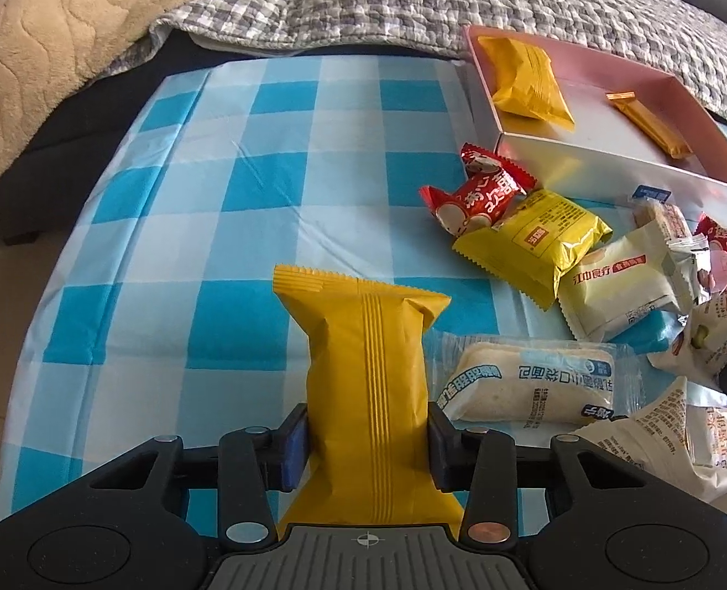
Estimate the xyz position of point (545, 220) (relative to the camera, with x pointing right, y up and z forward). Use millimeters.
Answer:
(105, 44, 219)

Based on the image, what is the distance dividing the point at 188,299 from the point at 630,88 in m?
0.475

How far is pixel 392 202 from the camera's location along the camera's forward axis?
0.868 ft

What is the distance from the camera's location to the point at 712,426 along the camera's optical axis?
6.09 inches

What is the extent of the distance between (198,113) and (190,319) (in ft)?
0.706

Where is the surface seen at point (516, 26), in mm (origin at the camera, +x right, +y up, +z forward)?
(165, 295, 359)

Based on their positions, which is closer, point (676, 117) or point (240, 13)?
point (676, 117)

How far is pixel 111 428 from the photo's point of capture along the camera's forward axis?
184 millimetres

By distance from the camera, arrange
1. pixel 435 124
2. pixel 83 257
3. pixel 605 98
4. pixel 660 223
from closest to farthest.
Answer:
pixel 660 223
pixel 83 257
pixel 435 124
pixel 605 98

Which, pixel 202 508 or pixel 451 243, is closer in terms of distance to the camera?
pixel 202 508

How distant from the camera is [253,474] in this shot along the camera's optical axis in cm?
7.7

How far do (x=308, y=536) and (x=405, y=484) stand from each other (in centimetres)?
6.2

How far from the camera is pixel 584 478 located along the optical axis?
70mm

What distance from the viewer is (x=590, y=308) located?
0.680ft

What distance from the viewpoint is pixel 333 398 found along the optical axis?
0.126 metres

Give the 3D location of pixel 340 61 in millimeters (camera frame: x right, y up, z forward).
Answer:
(-24, 237, 371)

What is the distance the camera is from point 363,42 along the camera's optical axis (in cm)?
37.6

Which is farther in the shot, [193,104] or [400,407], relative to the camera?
[193,104]

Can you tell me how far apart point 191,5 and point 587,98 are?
443mm

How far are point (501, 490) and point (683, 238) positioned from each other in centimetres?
24.0

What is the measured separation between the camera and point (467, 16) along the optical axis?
14.29 inches

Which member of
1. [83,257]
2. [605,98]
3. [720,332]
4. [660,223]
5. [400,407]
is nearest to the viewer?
[400,407]

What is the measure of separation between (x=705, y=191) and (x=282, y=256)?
0.310 metres
